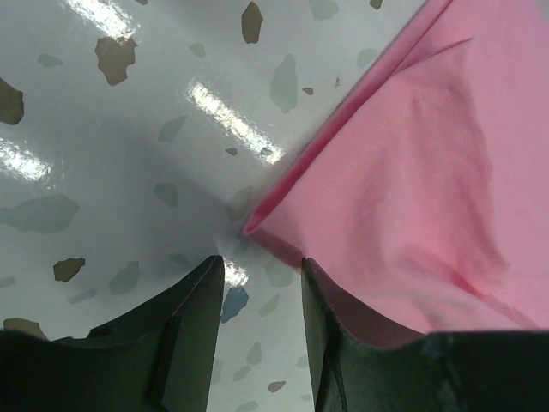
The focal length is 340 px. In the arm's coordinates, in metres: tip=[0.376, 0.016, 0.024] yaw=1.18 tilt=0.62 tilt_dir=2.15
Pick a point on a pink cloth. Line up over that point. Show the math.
Pink cloth: pixel (416, 196)
Spot straight below the gripper: (252, 252)
Gap right in the image ≈ 0.092 m
Gap up in the image ≈ 0.019 m
Image right, in the arm's axes = (cos(yaw), sin(yaw)) = (cos(1.18), sin(1.18)) = (0.381, 0.925)
Image up, in the arm's axes = (-sin(yaw), cos(yaw)) = (-0.925, 0.381)
Move = gap right × image right + gap up × image up = 0.092 × (0.381, 0.925) + 0.019 × (-0.925, 0.381) = (0.017, 0.092) m
New position = tip + move = (0.376, 0.016) + (0.017, 0.092) = (0.393, 0.108) m
Length of the move = √(0.017² + 0.092²) = 0.094 m
Lined up before moving (within 0.02 m)? 0.094 ≥ 0.02, so no
